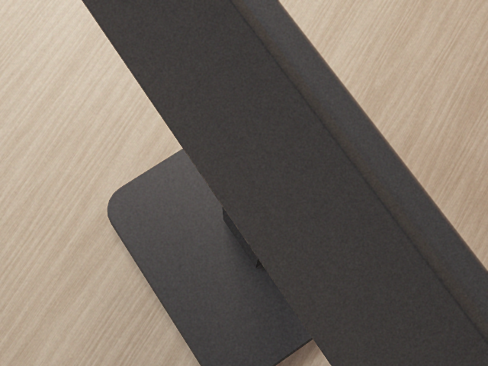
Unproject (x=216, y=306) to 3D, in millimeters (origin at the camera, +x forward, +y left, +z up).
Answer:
(592, 25, -113)

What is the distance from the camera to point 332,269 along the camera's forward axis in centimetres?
26.6

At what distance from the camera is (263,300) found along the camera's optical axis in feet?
1.95

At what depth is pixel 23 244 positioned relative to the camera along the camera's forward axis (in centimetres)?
61.5

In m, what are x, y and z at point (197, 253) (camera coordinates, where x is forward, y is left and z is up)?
(0.605, 0.043, -0.066)

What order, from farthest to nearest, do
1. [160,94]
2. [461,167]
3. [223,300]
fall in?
[461,167] > [223,300] > [160,94]

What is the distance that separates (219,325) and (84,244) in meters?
0.15

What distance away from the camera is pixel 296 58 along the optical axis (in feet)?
0.55

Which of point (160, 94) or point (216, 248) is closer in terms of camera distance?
point (160, 94)

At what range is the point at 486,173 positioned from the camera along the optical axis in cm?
64.0

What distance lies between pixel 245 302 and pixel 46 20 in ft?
1.18

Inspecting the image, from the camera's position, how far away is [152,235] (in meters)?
0.61

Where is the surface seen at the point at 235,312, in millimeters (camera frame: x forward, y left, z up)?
(591, 8, -118)

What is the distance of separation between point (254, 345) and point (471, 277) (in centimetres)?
44.9

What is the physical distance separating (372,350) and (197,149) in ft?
0.60

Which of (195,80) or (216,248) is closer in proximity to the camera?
(195,80)

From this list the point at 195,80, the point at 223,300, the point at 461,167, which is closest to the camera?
the point at 195,80

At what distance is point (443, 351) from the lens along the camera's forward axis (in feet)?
0.64

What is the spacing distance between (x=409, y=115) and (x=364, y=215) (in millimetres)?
494

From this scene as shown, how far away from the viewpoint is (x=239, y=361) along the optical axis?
0.58m

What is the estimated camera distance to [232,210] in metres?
0.43

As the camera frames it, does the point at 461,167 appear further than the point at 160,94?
Yes

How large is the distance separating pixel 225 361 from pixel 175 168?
186mm
